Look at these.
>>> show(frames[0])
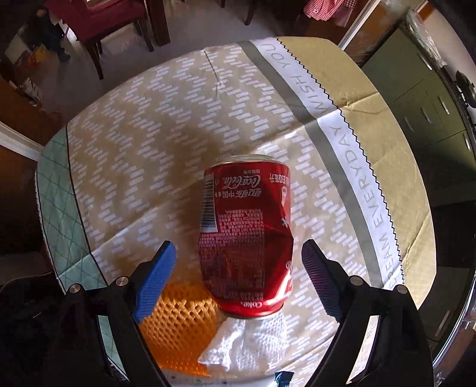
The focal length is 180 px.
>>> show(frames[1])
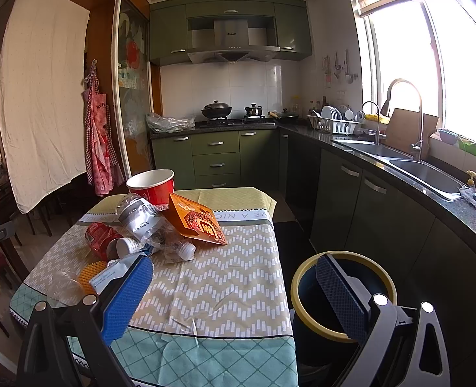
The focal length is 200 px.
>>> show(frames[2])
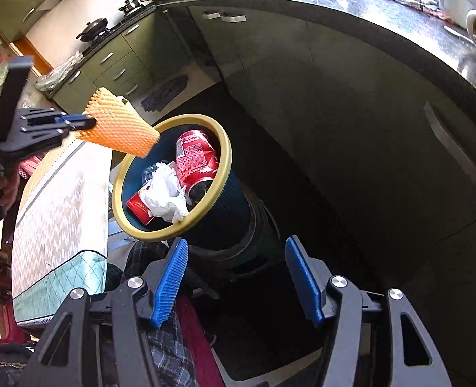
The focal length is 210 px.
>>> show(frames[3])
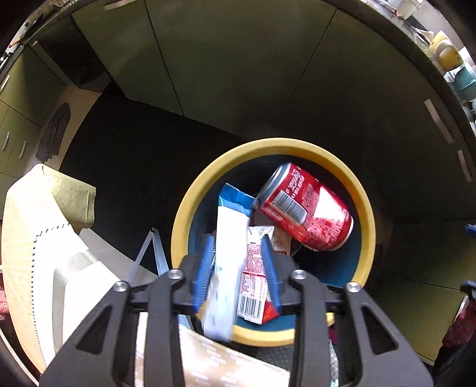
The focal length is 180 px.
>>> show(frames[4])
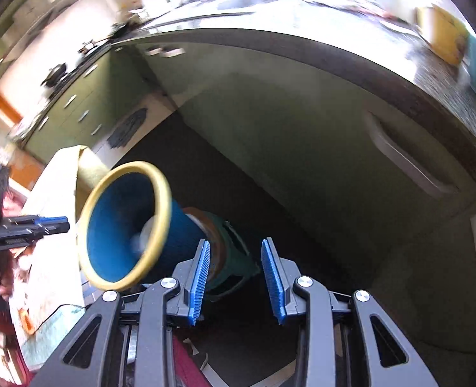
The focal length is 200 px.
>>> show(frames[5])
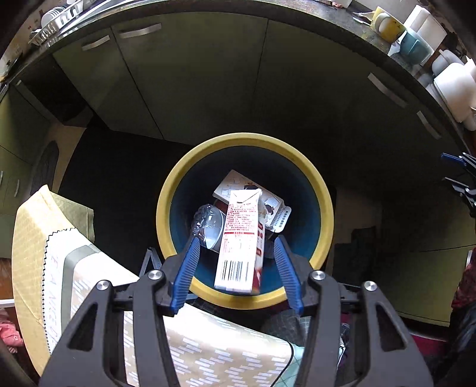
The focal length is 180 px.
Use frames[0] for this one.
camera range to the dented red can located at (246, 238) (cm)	11
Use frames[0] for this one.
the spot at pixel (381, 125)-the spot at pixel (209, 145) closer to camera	spot at pixel (209, 145)
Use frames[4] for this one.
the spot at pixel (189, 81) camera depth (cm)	57
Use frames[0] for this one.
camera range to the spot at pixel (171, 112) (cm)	17
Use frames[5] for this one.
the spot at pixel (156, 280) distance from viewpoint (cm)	7
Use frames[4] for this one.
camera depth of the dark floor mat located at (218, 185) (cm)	99
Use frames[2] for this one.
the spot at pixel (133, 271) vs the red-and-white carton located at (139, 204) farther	spot at pixel (133, 271)
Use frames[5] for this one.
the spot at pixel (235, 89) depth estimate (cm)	46
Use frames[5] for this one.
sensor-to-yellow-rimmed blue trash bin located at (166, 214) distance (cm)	22
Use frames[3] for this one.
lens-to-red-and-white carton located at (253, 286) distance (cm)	17
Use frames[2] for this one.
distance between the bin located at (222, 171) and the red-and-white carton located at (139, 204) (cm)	17
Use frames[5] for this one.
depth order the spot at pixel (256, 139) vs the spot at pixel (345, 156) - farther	spot at pixel (345, 156)
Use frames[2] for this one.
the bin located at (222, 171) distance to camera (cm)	27
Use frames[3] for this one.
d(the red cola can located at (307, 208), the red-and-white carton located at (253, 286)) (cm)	10
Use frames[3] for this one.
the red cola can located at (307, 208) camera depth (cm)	18
